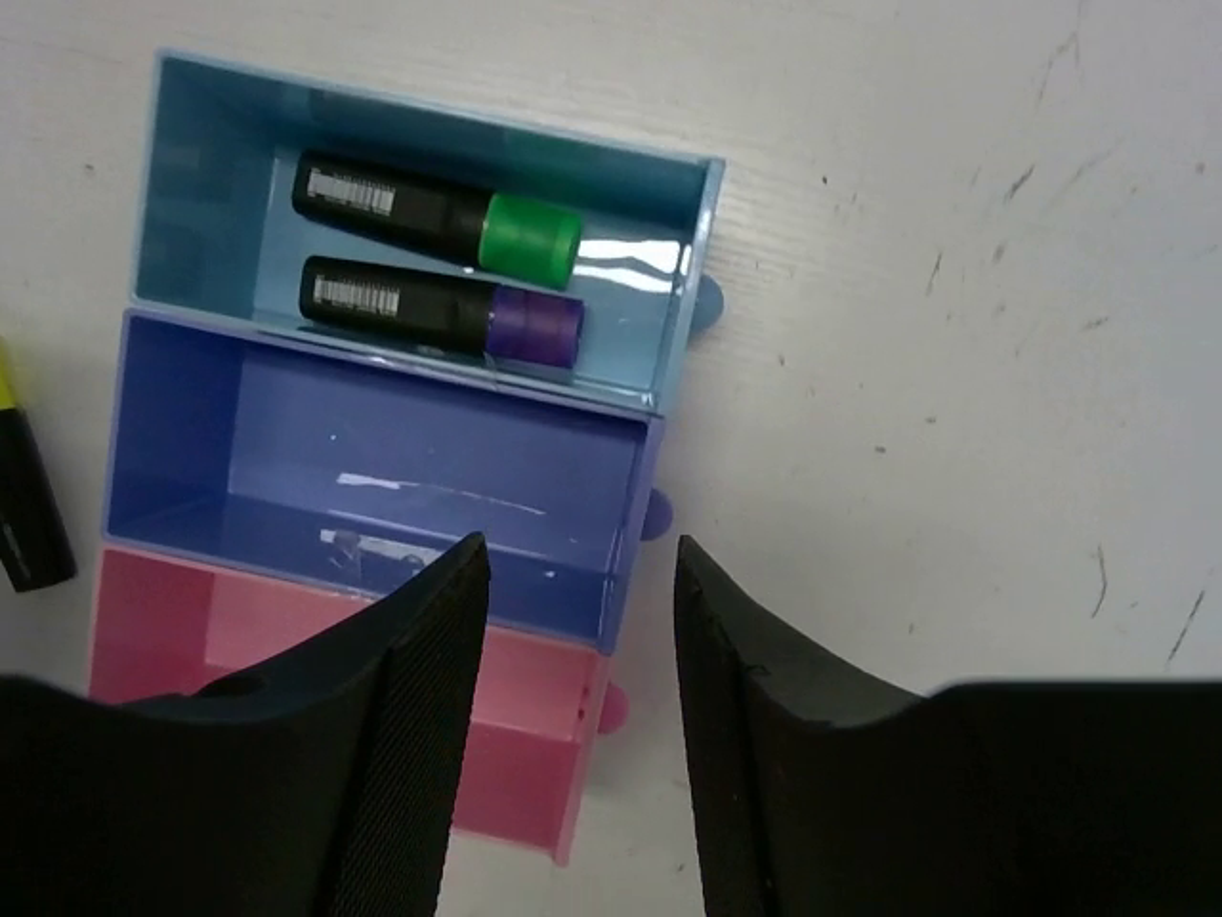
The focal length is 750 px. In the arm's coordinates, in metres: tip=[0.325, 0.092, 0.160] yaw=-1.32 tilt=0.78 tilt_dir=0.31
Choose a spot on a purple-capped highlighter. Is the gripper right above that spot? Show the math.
Purple-capped highlighter: pixel (440, 306)
Spot straight below the gripper: (617, 473)
Gap right in the picture ~ -0.064 m
Gap up in the picture ~ 0.062 m
Picture right, in the arm's axes = (cos(yaw), sin(yaw)) = (cos(-1.32), sin(-1.32)) = (0.248, -0.969)
Picture up, in the arm's axes = (-sin(yaw), cos(yaw)) = (0.969, 0.248)
Move = gap right * picture right + gap up * picture up = -0.064 * (0.248, -0.969) + 0.062 * (0.969, 0.248) = (0.044, 0.077) m
New position = tip + move = (0.325, 0.092) + (0.044, 0.077) = (0.369, 0.169) m
Length of the move = sqrt(0.044**2 + 0.077**2) = 0.089 m
Lined up (within 0.02 m)? 0.089 >= 0.02, so no
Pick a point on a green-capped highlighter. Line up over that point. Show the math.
Green-capped highlighter: pixel (430, 211)
Spot straight below the gripper: (617, 473)
Gap right in the picture ~ -0.066 m
Gap up in the picture ~ 0.094 m
Picture right, in the arm's axes = (cos(yaw), sin(yaw)) = (cos(-1.32), sin(-1.32)) = (0.248, -0.969)
Picture up, in the arm's axes = (-sin(yaw), cos(yaw)) = (0.969, 0.248)
Move = gap right * picture right + gap up * picture up = -0.066 * (0.248, -0.969) + 0.094 * (0.969, 0.248) = (0.075, 0.087) m
New position = tip + move = (0.325, 0.092) + (0.075, 0.087) = (0.400, 0.179) m
Length of the move = sqrt(0.075**2 + 0.087**2) = 0.115 m
Already lined up (within 0.02 m)? 0.115 >= 0.02, so no
